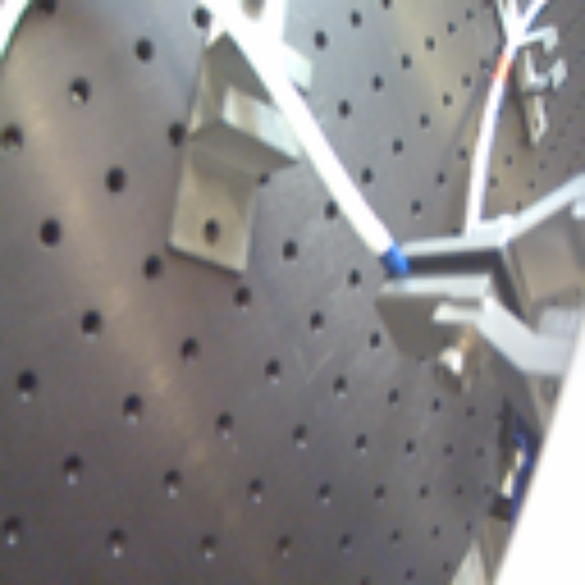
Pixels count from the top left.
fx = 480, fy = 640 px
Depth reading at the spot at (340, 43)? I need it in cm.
The camera is separated from the spot at (340, 43) by 18.5 cm.
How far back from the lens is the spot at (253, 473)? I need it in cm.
The picture puts the spot at (253, 473) at a depth of 16.6 cm.
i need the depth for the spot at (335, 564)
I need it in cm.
The camera sees the spot at (335, 564) at a depth of 19.1 cm.
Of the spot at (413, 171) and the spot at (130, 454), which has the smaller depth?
Weighing the spot at (413, 171) against the spot at (130, 454) for camera distance, the nearer is the spot at (130, 454).
